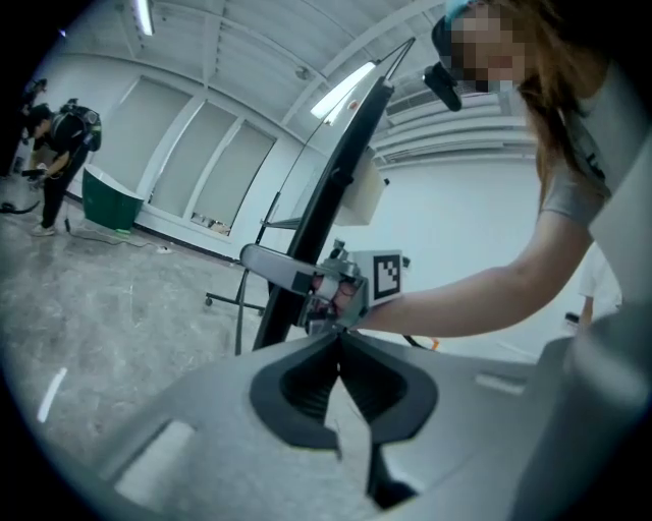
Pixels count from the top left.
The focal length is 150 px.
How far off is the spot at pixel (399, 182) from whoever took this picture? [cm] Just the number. 191.3
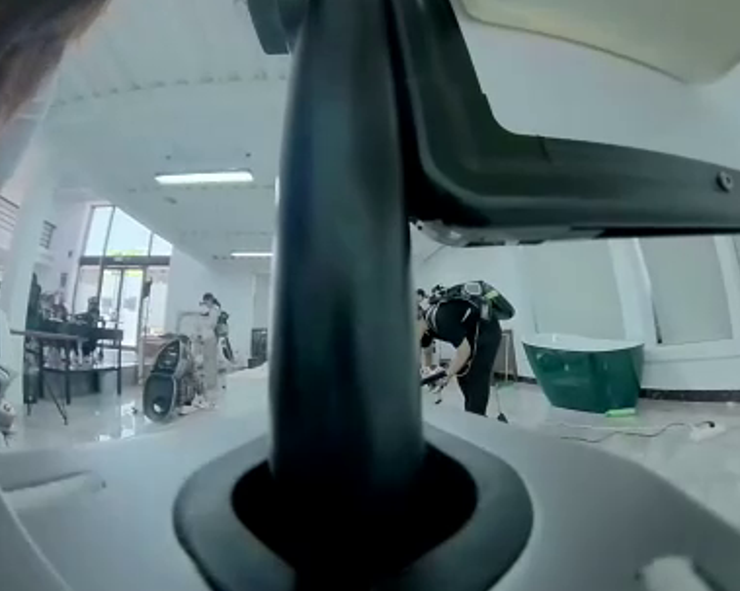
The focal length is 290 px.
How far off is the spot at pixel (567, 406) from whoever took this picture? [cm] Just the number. 223.6
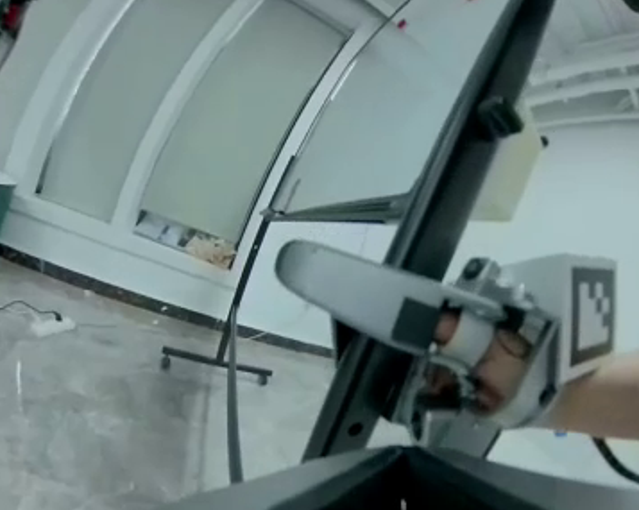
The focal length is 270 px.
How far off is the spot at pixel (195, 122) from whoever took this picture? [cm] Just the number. 179.3
